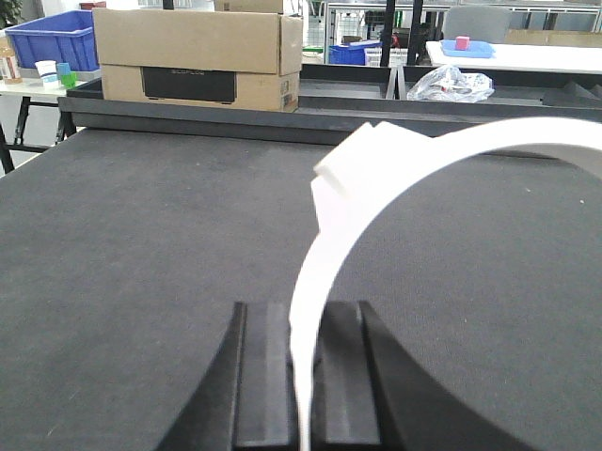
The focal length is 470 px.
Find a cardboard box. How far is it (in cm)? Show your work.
Position in the image: (189, 65)
Endpoints: (98, 54), (301, 63)
Size in pixels = √((301 - 98)² + (63 - 54)²) = 203 px
True size ≈ 50.7 cm
Depth = focal length × true size / size in pixels = 470 × 50.7 / 203 = 117.4 cm
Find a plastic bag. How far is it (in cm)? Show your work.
Position in the image: (444, 84)
Endpoints: (418, 82), (492, 85)
Size in pixels = √((492 - 418)² + (85 - 82)²) = 74 px
True size ≈ 28.0 cm
Depth = focal length × true size / size in pixels = 470 × 28.0 / 74 = 177.8 cm
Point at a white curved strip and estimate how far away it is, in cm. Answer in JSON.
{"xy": [383, 159], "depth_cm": 13.1}
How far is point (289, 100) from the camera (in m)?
1.238
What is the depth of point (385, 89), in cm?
192.5
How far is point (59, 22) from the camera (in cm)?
215.7
